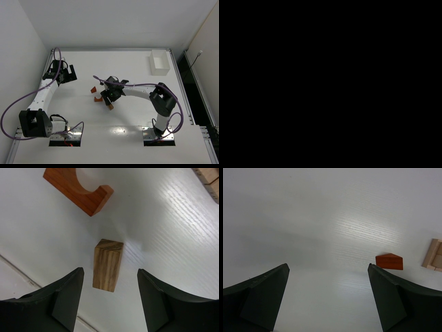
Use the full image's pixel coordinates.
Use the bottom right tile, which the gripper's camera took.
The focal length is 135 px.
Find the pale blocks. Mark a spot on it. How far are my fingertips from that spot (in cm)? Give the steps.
Where the fingertips would meet: at (327, 266), depth: about 14.9 cm
Pale blocks: at (432, 255), depth: about 32.3 cm
Forward = object depth - fingertip depth = 32.3 - 14.9 = 17.4 cm
Right of the fingertips: about 24.7 cm
Down from the fingertips: about -0.6 cm
Distance = sqrt(forward^2 + right^2 + down^2) = sqrt(17.4^2 + 24.7^2 + (-0.6)^2) = 30.2 cm
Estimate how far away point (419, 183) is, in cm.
29.7
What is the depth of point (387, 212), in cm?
30.0
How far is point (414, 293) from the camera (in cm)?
6.6
